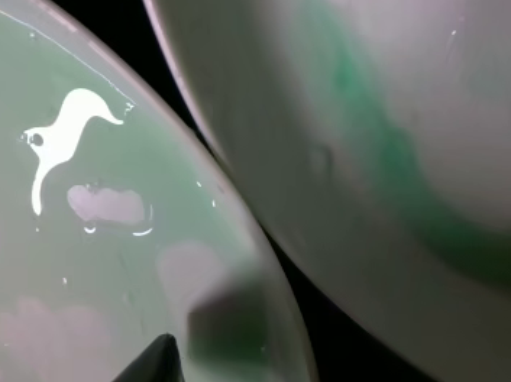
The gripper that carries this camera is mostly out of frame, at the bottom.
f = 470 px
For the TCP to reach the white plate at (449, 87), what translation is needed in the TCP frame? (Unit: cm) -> right by 3.1; up by 5.6; forward by 0.4
